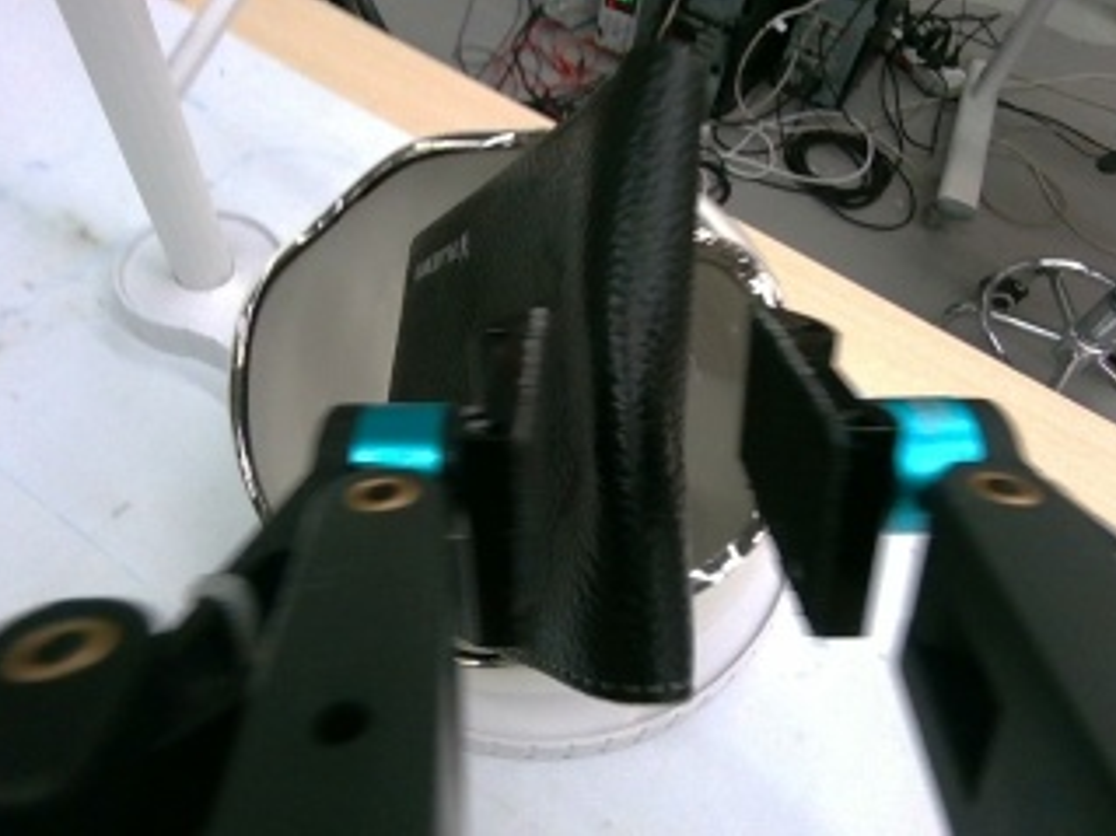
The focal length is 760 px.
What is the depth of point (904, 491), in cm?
8.3
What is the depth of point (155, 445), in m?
0.244
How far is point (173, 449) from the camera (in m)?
0.244
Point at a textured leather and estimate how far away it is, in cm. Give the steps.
Position in the image: (564, 243)
Opposite edges: (539, 664), (549, 133)
Apparent span = sqrt((549 - 539)**2 + (664 - 133)**2) = 531 px
Physical span ~ 8.8 cm
Depth = focal length * physical span / apparent span = 760 * 8.8 / 531 = 12.6 cm
